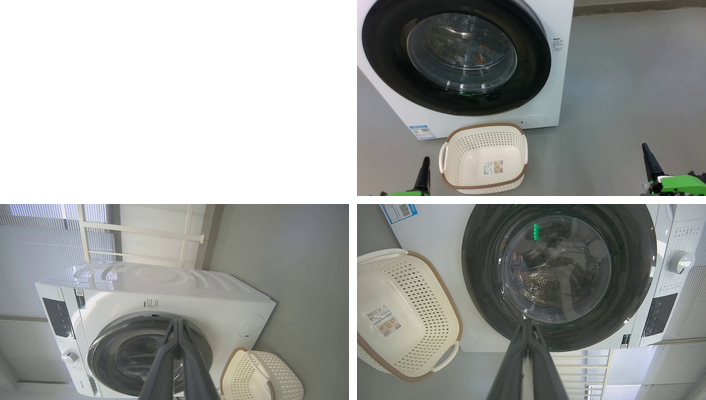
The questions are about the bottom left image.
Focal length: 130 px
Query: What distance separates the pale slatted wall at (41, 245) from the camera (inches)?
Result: 42.4
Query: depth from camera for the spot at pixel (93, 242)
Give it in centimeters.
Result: 105.3
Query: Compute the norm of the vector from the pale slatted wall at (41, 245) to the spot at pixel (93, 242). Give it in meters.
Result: 0.474
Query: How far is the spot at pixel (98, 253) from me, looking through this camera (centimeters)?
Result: 106.4
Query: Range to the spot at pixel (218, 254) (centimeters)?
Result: 99.2
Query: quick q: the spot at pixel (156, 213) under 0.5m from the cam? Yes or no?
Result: No.
